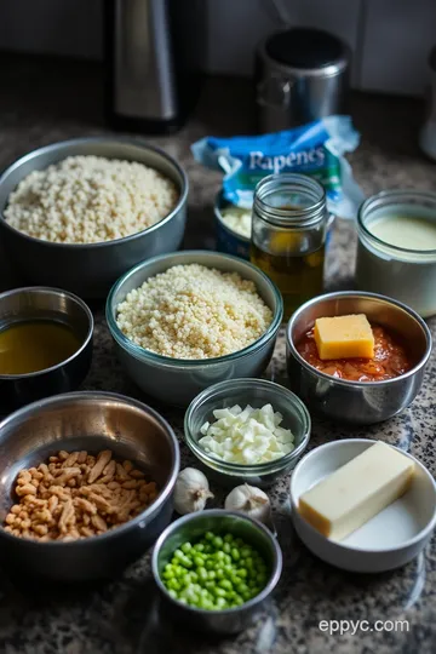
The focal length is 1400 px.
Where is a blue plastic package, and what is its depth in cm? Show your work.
Pixel: (288, 158)
Edge pixels: (194, 156), (348, 162)
Span in pixels = √((348 − 194)² + (162 − 156)²) = 154 px
Real span ≈ 16.7 cm
Depth = focal length × real span / span in pixels = 1400 × 16.7 / 154 = 151.8 cm
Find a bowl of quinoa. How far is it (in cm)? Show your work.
Pixel: (193, 322)
Edge pixels: (112, 336), (282, 308)
Span in pixels = √((282 − 112)² + (336 − 308)²) = 172 px
Real span ≈ 16.4 cm
Depth = focal length × real span / span in pixels = 1400 × 16.4 / 172 = 133.5 cm
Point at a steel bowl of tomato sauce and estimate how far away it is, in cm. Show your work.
Pixel: (359, 374)
Edge pixels: (287, 366), (430, 351)
Span in pixels = √((430 − 287)² + (366 − 351)²) = 144 px
Real span ≈ 13.4 cm
Depth = focal length × real span / span in pixels = 1400 × 13.4 / 144 = 130.3 cm
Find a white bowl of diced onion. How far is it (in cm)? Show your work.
Pixel: (247, 430)
Edge pixels: (184, 428), (309, 434)
Span in pixels = √((309 − 184)² + (434 − 428)²) = 125 px
Real span ≈ 11.3 cm
Depth = focal length × real span / span in pixels = 1400 × 11.3 / 125 = 126.6 cm
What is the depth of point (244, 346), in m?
1.319
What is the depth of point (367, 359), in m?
1.313
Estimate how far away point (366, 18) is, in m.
1.705
